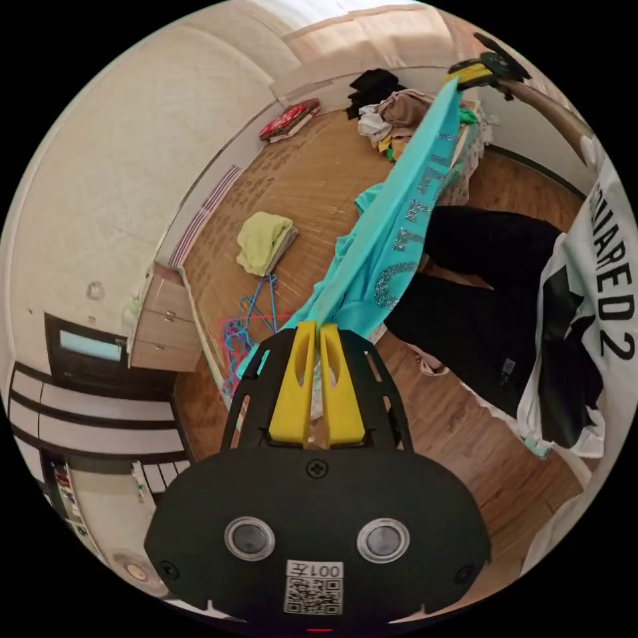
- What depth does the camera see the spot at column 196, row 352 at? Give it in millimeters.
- roughly 1931 mm
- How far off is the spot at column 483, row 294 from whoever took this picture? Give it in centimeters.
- roughly 28.4 cm
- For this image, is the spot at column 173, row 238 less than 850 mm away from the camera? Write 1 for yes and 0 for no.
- 0
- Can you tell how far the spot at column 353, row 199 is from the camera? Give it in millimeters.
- roughly 602 mm
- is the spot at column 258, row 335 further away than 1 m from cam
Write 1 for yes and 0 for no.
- 0
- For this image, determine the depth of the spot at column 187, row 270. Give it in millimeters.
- roughly 1472 mm
